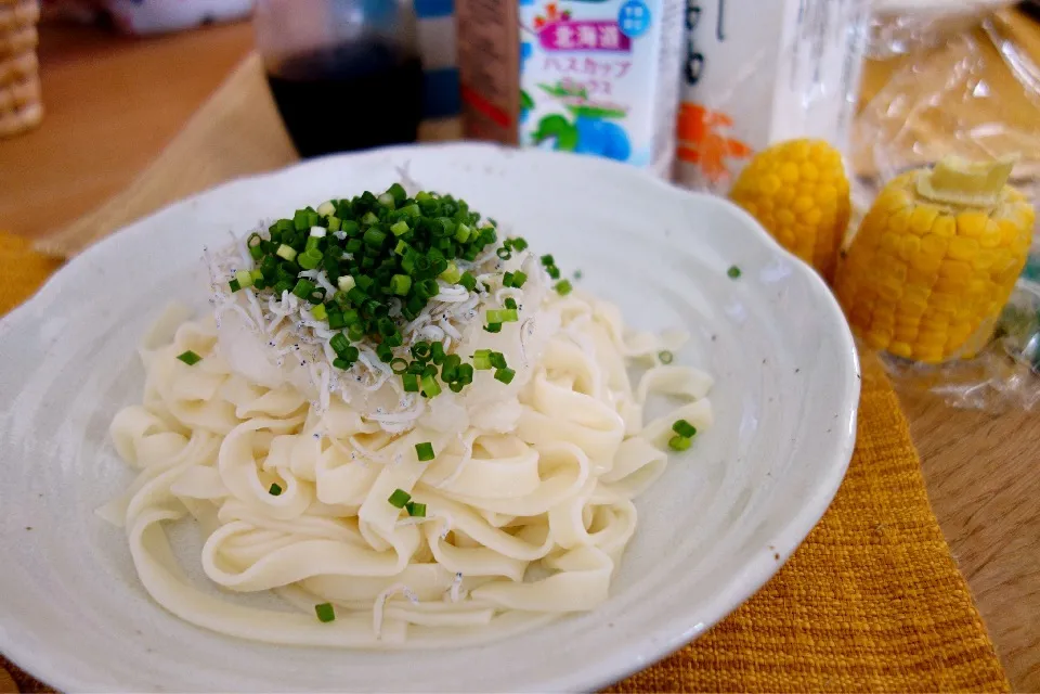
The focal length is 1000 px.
(1) Give me the depth of the cooked noodle pile.
Solution: Approx. 27.2 cm.
(2) What is the depth value of pixel [969, 287]?
Solution: Approx. 31.7 cm.
(3) Please determine how far apart the cooked noodle pile @ [358, 454] and pixel [191, 552] are.
Solution: Approx. 5.5 cm.
(4) What is the depth value of pixel [316, 582]?
Solution: Approx. 26.5 cm.
(5) Estimate how far from the lens pixel [191, 552] is.
Solution: Approx. 27.7 cm.
